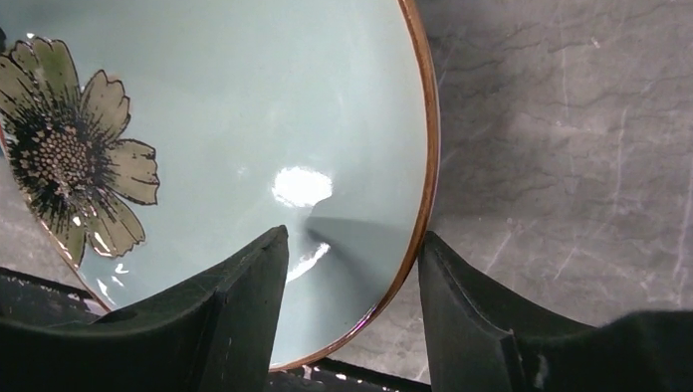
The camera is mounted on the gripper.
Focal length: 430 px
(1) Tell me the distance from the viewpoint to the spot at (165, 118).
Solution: Around 7.0 inches.
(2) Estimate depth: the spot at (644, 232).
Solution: I'd say 6.0 inches.
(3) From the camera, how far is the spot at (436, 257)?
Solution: The camera is 4.4 inches from the spot at (436, 257).
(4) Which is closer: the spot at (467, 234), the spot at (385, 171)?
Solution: Pretty sure it's the spot at (385, 171).
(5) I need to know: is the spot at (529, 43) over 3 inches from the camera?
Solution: Yes
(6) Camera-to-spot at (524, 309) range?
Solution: It's 3.1 inches away.
